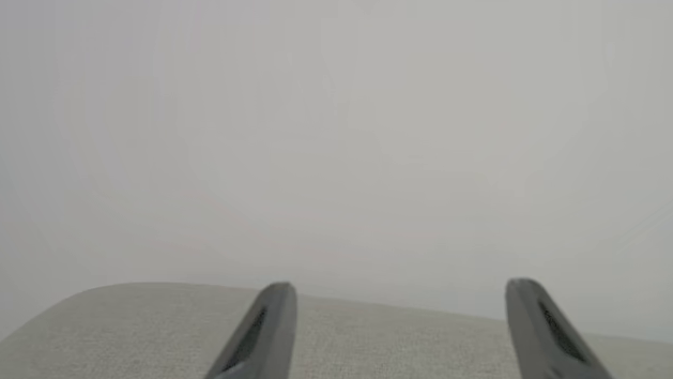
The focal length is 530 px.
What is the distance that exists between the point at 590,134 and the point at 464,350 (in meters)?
0.320

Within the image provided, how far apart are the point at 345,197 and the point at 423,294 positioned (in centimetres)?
16.6

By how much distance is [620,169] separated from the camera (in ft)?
1.970

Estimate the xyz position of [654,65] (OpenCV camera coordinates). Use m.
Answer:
(0.357, -0.141, 0.560)

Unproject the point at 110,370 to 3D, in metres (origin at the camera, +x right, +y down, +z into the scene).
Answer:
(-0.162, 0.131, 0.396)

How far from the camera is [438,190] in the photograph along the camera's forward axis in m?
0.635

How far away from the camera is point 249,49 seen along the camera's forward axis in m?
0.607

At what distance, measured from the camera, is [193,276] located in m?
0.708

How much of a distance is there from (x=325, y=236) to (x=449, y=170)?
6.91 inches

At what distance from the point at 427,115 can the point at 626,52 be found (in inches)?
9.15

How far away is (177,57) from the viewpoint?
621 mm

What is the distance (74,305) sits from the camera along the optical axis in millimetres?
509

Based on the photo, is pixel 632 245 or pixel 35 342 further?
pixel 632 245

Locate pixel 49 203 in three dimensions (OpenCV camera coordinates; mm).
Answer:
(-356, 19, 703)

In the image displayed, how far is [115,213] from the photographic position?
695 millimetres

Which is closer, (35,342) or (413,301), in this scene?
(35,342)

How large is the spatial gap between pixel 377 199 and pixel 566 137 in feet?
0.779

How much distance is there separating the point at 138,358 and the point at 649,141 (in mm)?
578

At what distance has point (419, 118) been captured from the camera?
23.99 inches

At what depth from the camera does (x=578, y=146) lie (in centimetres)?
59.8
